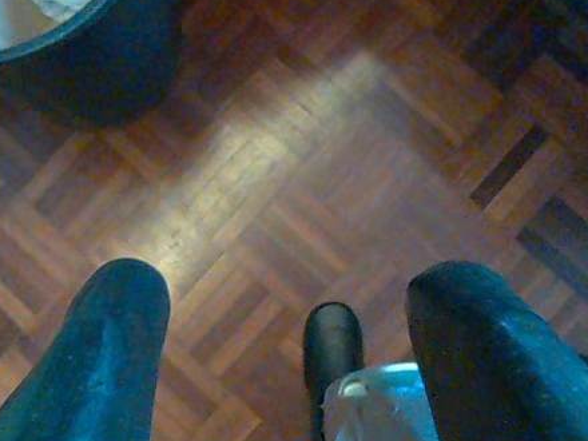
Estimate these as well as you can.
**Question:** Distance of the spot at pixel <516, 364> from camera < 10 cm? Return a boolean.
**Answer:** True

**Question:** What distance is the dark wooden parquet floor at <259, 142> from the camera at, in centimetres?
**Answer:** 66.8 cm

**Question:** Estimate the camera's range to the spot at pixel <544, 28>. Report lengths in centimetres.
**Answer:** 70.2 cm

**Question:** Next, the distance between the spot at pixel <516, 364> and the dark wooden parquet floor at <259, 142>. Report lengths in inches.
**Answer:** 24.2 in

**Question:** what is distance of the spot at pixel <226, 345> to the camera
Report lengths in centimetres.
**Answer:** 64.1 cm

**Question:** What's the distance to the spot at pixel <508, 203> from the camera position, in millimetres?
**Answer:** 676 mm

